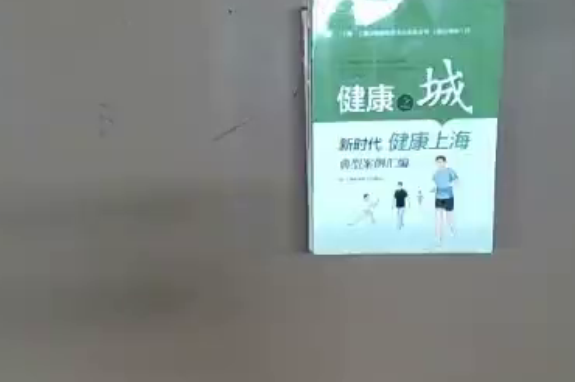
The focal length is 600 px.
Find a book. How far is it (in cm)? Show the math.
Position in the image: (401, 67)
Endpoints: (307, 124), (497, 121)
Size in pixels = sqrt((497 - 307)^2 + (124 - 121)^2) = 190 px
Real size: about 17.7 cm
Depth = focal length * real size / size in pixels = 600 * 17.7 / 190 = 55.9 cm
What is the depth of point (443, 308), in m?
0.637
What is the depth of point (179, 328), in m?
0.648
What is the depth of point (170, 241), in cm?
63.0
